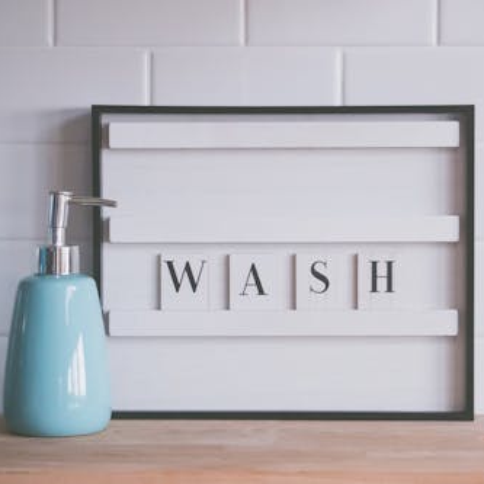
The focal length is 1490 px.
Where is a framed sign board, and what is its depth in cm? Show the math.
Position in the image: (287, 260)
Edge pixels: (95, 243), (473, 278)
Apparent size = sqrt((473 - 95)^2 + (278 - 243)^2) = 380 px
Physical size: about 30.2 cm
Depth = focal length * physical size / apparent size = 1490 * 30.2 / 380 = 118.4 cm
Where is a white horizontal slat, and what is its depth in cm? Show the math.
Position in the image: (285, 135)
Edge pixels: (108, 135), (457, 135)
Apparent size = 457 - 108 = 349 px
Physical size: about 27.7 cm
Depth = focal length * physical size / apparent size = 1490 * 27.7 / 349 = 118.3 cm
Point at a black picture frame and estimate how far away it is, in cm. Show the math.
Position in the image: (317, 111)
Edge pixels: (93, 134), (471, 323)
Apparent size = sqrt((471 - 93)^2 + (323 - 134)^2) = 423 px
Physical size: about 33.4 cm
Depth = focal length * physical size / apparent size = 1490 * 33.4 / 423 = 117.7 cm
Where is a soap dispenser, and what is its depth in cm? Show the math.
Position in the image: (57, 340)
Edge pixels: (54, 433), (63, 192)
Apparent size = sqrt((63 - 54)^2 + (433 - 192)^2) = 241 px
Physical size: about 17.9 cm
Depth = focal length * physical size / apparent size = 1490 * 17.9 / 241 = 110.7 cm
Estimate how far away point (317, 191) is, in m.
1.19
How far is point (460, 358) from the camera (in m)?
1.18
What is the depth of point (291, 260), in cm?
118.4
